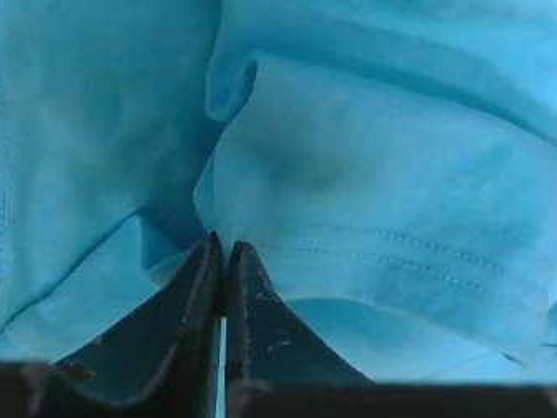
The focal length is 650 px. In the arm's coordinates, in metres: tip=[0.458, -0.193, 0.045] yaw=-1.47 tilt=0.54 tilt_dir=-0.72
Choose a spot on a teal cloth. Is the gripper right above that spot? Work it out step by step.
Teal cloth: at (325, 19)
Where the gripper would land: (203, 216)
Offset right in the picture ≈ 0.033 m
Offset up in the picture ≈ 0.046 m
Picture right, in the arm's axes = (cos(yaw), sin(yaw)) = (cos(-1.47), sin(-1.47)) = (0.101, -0.995)
Picture up, in the arm's axes = (-sin(yaw), cos(yaw)) = (0.995, 0.101)
Move = offset right × picture right + offset up × picture up = 0.033 × (0.101, -0.995) + 0.046 × (0.995, 0.101) = (0.049, -0.028) m
New position = tip + move = (0.458, -0.193) + (0.049, -0.028) = (0.507, -0.221) m
Length of the move = √(0.049² + (-0.028)²) = 0.056 m
Lined up (within 0.02 m)? 0.056 ≥ 0.02, so no
